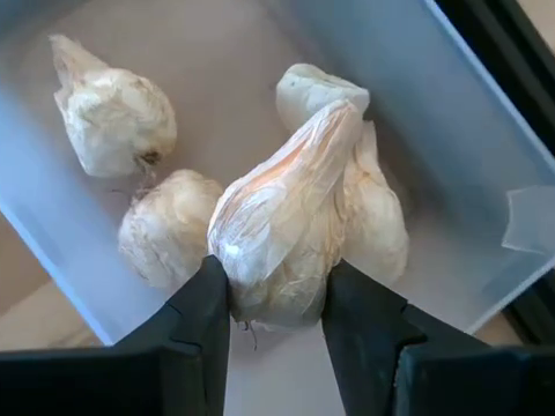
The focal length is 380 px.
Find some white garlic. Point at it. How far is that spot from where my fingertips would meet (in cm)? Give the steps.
Where the fingertips would meet: pixel (284, 272), depth ≈ 10.9 cm
White garlic: pixel (115, 105), depth ≈ 12.6 cm
Forward = object depth - fingertip depth = 12.6 - 10.9 = 1.7 cm
Right of the fingertips ≈ -5.6 cm
Down from the fingertips ≈ -5.3 cm
Distance = sqrt(forward^2 + right^2 + down^2) = sqrt(1.7^2 + (-5.6)^2 + (-5.3)^2) = 7.9 cm
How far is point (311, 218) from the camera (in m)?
0.10
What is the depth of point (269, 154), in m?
0.16
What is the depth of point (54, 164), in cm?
15.1
